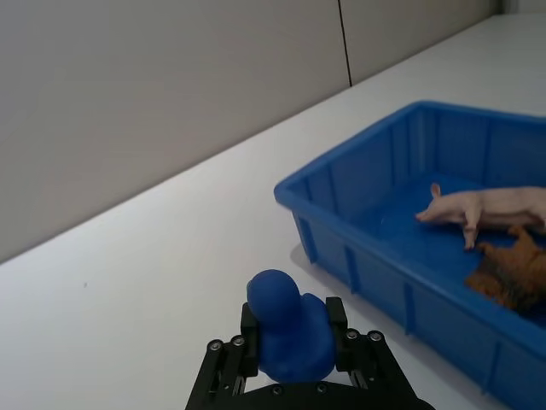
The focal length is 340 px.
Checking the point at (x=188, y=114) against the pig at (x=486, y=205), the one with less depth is the pig at (x=486, y=205).
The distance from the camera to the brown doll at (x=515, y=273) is 0.178 meters.
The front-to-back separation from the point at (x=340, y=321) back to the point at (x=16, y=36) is 0.188 meters.
